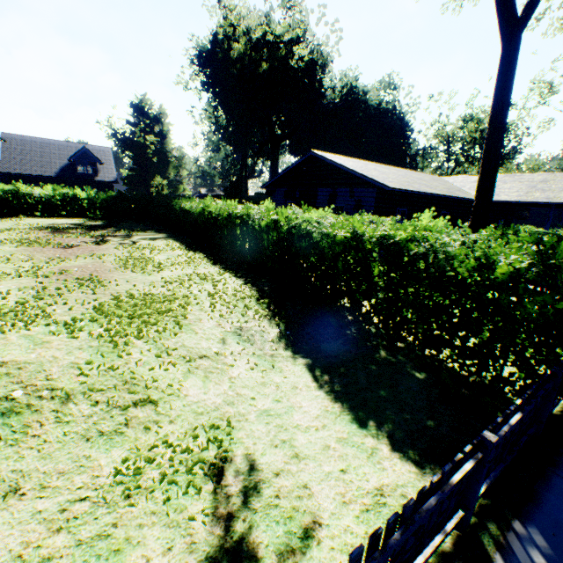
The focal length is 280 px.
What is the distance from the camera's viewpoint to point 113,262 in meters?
10.4

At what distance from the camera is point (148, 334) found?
5414 mm

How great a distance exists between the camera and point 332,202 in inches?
697

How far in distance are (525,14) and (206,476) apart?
1575 centimetres

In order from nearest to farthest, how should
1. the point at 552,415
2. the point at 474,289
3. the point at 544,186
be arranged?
the point at 474,289, the point at 552,415, the point at 544,186

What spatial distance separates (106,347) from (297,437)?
3496mm

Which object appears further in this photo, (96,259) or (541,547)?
(96,259)

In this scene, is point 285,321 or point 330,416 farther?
point 285,321

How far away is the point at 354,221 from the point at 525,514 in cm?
559

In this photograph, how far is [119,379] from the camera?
4504 millimetres

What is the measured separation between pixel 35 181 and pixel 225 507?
39867mm

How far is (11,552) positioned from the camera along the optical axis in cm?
273

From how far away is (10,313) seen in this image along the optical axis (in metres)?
5.75

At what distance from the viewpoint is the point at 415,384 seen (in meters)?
5.80

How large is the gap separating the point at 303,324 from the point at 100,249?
33.8ft

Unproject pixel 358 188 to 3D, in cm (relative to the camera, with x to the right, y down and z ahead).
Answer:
(435, -524, 1591)

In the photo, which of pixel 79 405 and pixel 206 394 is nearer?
pixel 79 405

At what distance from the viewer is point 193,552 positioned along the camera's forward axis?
283cm

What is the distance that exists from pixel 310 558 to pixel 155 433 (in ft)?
8.34

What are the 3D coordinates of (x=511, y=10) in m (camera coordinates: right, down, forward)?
(7.78, -9.18, 9.52)

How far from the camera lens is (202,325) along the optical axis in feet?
20.6

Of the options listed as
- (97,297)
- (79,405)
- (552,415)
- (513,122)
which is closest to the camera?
(79,405)

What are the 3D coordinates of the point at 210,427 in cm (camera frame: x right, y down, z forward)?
(-109, 226, 434)
